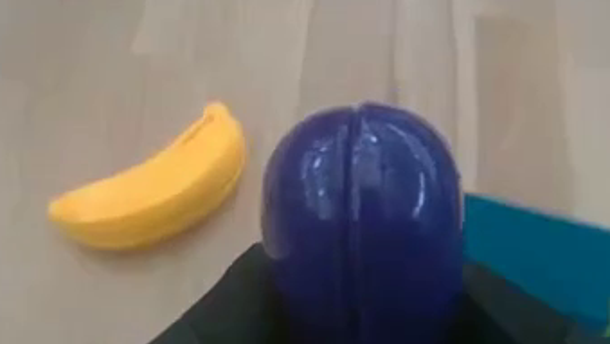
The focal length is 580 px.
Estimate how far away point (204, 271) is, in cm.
26.9
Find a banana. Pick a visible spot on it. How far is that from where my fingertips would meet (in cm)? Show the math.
Where the fingertips would meet: pixel (345, 282), depth ≈ 10.9 cm
Banana: pixel (148, 202), depth ≈ 25.3 cm
Ahead = object depth - fingertip depth = 25.3 - 10.9 = 14.4 cm
Right of the fingertips ≈ -7.2 cm
Down from the fingertips ≈ -1.0 cm
Straight-line distance = sqrt(ahead^2 + right^2 + down^2) = sqrt(14.4^2 + (-7.2)^2 + (-1.0)^2) = 16.1 cm
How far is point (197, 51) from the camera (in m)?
0.318
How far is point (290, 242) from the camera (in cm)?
8.7
